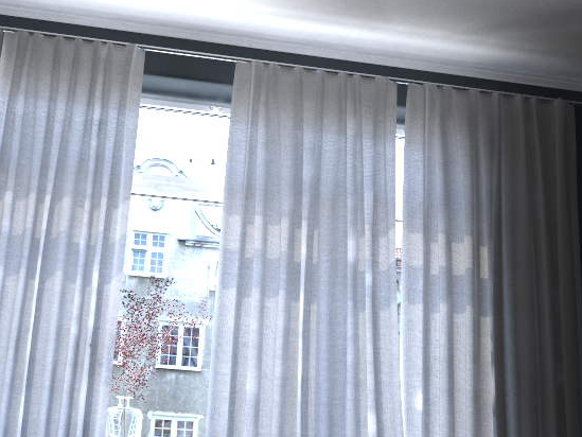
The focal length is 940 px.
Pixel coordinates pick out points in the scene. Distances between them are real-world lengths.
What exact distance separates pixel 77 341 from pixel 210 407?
0.65 meters

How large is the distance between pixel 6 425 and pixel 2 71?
1.63 metres

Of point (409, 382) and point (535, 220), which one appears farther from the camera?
point (535, 220)

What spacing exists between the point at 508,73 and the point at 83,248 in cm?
249

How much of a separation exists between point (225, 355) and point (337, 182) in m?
1.00

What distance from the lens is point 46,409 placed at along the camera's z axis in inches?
159

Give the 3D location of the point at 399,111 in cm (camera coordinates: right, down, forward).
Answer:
(58, -57, 505)

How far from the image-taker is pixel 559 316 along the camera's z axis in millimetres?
4638

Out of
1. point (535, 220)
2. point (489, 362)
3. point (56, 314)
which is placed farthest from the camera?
point (535, 220)

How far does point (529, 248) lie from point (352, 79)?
4.03ft

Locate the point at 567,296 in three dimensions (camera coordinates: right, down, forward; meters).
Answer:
(1.37, 0.38, 4.63)

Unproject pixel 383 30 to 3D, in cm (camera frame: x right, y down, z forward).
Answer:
(47, -96, 476)

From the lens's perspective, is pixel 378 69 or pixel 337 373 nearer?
pixel 337 373

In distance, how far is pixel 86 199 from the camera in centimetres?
432

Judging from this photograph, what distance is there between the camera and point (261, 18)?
4704 millimetres

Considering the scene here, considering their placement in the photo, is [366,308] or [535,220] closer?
[366,308]

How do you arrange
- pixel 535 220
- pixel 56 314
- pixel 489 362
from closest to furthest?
1. pixel 56 314
2. pixel 489 362
3. pixel 535 220

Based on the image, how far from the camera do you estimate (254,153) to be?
14.8 ft

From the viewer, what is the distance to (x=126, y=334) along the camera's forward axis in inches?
176

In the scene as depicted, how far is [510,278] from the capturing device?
4646 mm

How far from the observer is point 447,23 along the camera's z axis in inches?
184

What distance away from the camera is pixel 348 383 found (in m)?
4.31

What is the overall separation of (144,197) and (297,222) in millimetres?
852
